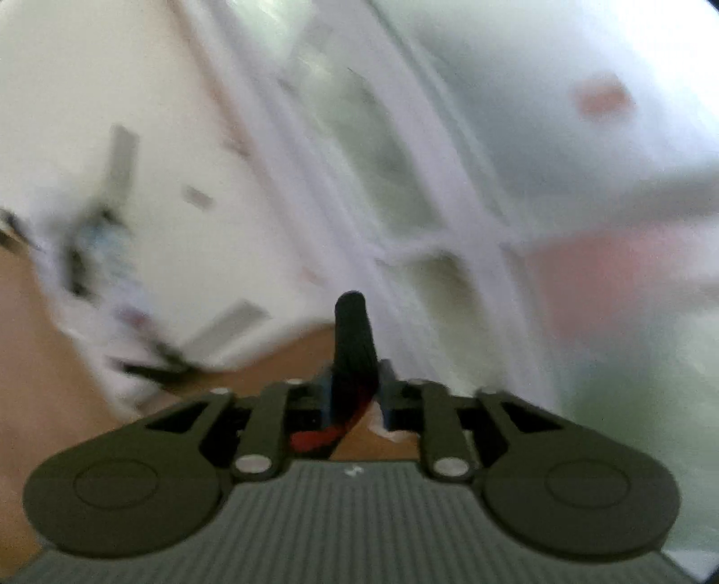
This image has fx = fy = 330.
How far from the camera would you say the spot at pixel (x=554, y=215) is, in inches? About 10.8 in.
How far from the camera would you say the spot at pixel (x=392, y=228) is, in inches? About 14.0 in.
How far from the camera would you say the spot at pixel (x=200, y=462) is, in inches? About 2.0 in.
